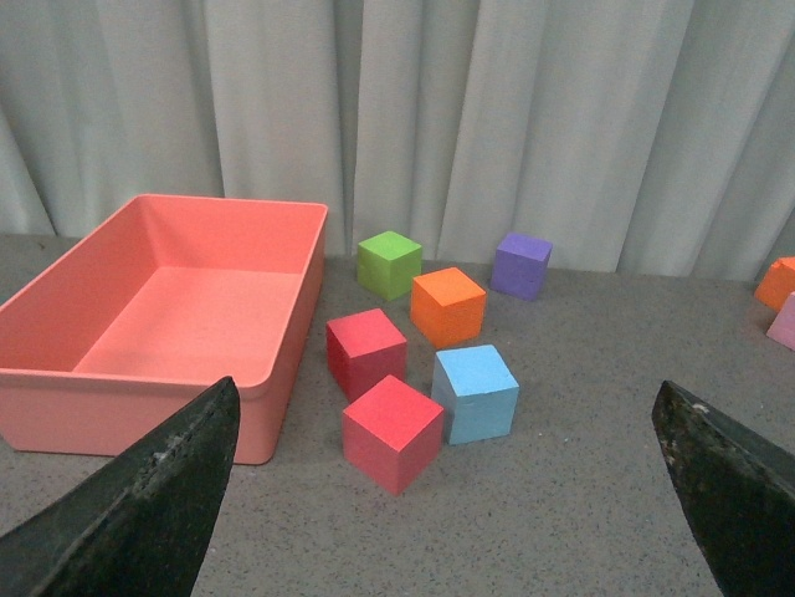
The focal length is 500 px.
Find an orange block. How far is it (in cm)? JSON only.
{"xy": [449, 304], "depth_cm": 53.0}
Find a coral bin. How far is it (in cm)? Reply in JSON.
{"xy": [191, 291], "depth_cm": 62.3}
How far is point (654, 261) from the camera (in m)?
0.727
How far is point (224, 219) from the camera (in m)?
0.631
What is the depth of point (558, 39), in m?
0.574
